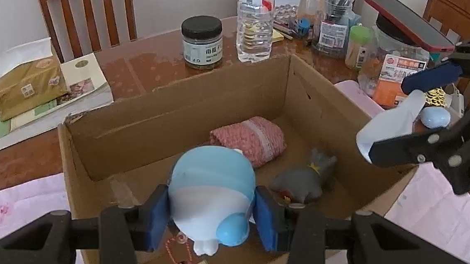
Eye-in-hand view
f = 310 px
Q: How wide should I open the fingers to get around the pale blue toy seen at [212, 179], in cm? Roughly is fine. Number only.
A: 4
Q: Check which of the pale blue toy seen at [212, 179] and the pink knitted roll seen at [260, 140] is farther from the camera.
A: pink knitted roll
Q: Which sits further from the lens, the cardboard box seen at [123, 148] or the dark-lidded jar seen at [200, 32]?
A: dark-lidded jar
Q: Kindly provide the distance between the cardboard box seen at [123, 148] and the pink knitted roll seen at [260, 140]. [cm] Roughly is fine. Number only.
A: 16
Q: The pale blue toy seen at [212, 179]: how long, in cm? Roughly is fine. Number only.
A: 5
